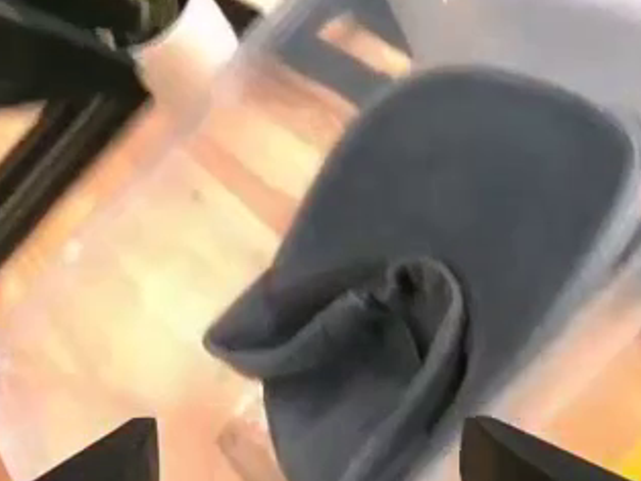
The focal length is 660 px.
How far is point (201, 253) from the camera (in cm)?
44.5
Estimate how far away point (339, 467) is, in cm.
30.4
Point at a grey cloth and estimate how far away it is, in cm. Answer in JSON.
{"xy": [476, 186], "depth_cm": 25.7}
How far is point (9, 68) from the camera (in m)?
0.198
